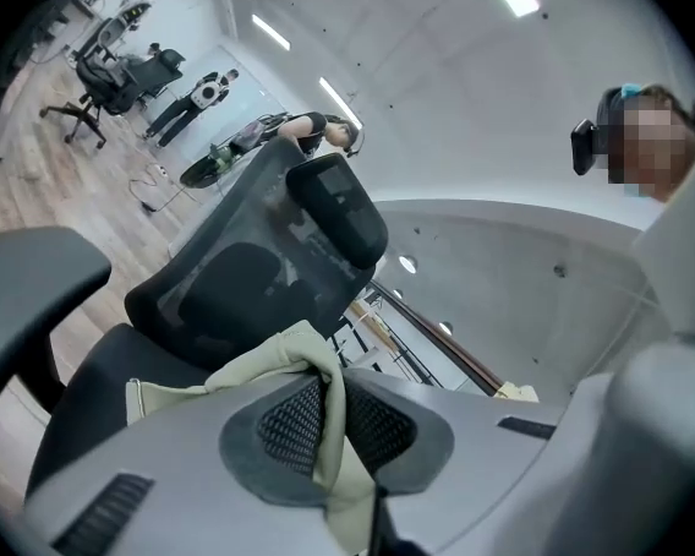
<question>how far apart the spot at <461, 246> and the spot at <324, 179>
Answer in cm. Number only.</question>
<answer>404.1</answer>
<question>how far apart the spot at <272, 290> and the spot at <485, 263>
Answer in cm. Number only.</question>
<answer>408.7</answer>
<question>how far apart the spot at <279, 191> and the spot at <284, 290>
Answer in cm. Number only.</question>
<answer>23.8</answer>
